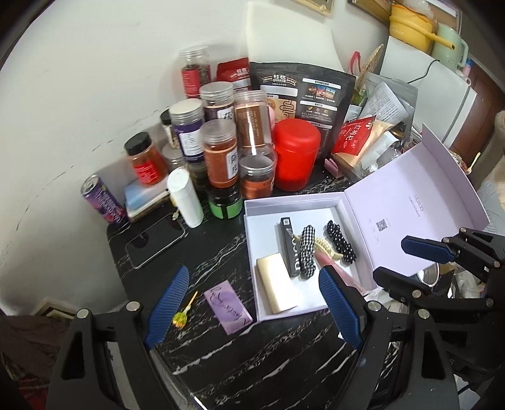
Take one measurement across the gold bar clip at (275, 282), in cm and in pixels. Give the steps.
Physical size ~ 4.7 cm
Endpoints: (263, 287), (290, 278)
Size in the image = sqrt((290 - 263)**2 + (287 - 278)**2) = 28 px
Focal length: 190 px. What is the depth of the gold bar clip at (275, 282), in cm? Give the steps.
Distance from the camera = focal length * physical size / size in the image = 190 * 4.7 / 28 = 31.9 cm
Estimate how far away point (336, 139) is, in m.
0.432
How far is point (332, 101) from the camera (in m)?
0.351
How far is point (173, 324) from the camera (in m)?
0.297
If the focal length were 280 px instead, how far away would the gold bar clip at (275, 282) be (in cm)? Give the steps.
Distance from the camera = focal length * physical size / size in the image = 280 * 4.7 / 28 = 47.0 cm
